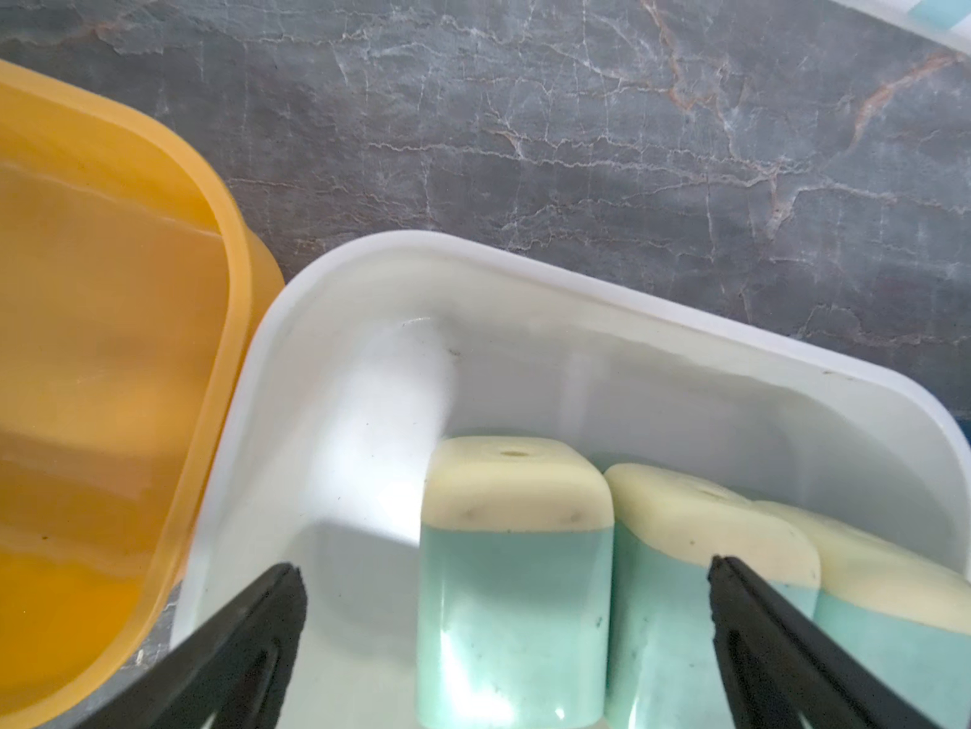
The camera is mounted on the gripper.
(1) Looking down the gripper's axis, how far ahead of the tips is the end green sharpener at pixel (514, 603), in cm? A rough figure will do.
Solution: 1
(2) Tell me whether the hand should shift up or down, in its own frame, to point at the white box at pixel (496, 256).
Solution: up
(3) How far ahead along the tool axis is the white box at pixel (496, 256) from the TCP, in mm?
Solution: 67
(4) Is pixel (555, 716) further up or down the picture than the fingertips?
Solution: down
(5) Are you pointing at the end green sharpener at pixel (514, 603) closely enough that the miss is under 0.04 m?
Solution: yes
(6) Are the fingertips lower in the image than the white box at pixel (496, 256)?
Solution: yes
